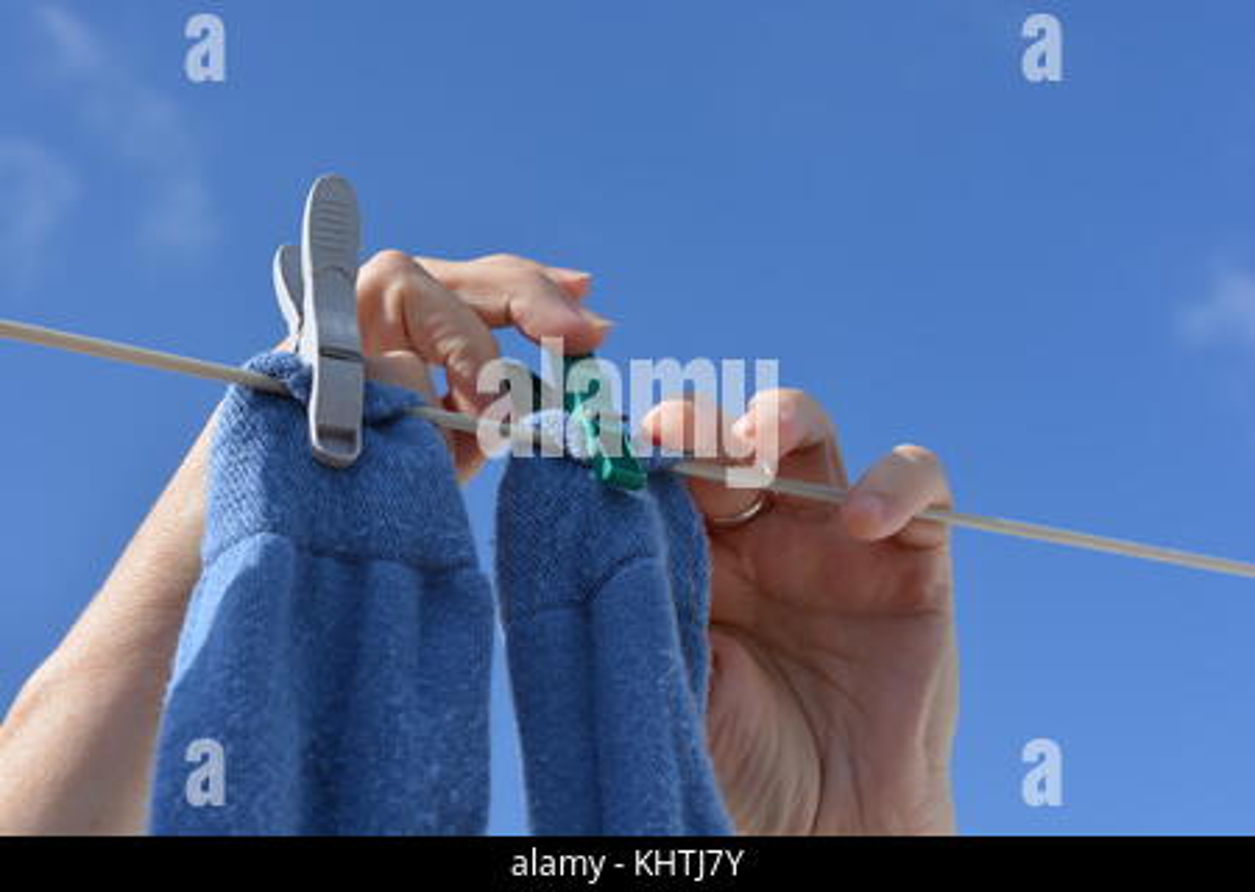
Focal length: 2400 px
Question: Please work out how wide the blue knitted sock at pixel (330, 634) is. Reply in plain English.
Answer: roughly 3.1 in

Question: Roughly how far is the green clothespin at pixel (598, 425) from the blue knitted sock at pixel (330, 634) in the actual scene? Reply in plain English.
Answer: It's about 4.6 in.

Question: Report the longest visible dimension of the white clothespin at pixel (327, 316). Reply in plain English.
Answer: It's about 3.3 in long.

